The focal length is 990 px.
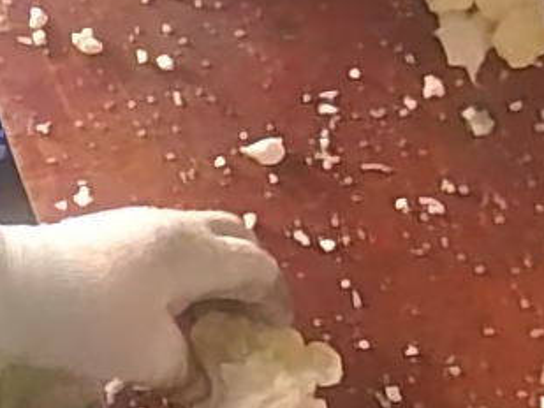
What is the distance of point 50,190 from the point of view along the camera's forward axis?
49.3 cm

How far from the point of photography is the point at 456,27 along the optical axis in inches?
21.49

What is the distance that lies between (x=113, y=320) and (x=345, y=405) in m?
0.145

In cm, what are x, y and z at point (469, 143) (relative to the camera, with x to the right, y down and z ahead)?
(9.8, -3.2, 54.2)

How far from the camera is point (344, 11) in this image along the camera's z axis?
1.823 feet

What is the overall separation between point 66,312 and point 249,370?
9.2 centimetres

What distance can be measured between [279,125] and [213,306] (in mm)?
111

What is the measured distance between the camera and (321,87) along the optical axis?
0.536 m

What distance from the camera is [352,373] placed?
1.584 ft

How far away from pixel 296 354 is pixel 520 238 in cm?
14.9

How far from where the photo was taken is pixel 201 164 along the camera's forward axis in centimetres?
50.8

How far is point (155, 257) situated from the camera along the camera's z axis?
1.276 ft

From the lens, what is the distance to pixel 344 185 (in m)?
0.521

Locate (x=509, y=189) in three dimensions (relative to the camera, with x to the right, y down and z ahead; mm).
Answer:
(116, -8, 536)

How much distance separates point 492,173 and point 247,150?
0.125 m

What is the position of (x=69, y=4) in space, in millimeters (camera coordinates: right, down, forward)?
(-110, -110, 531)

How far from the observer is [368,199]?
52.0 cm
